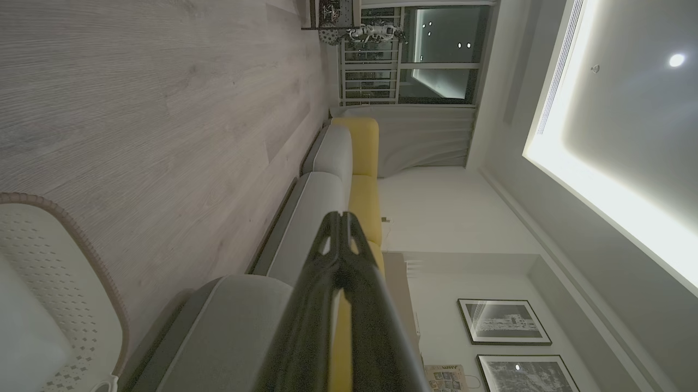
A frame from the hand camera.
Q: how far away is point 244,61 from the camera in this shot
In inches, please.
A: I'd estimate 42.3 inches.
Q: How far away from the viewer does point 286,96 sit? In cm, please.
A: 166.8 centimeters, roughly.
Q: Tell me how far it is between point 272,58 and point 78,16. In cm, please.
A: Close to 104.6 centimeters.
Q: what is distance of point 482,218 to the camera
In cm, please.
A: I'd say 303.8 centimeters.
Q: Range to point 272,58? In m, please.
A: Somewhere near 1.398 meters.
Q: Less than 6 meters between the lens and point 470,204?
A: Yes
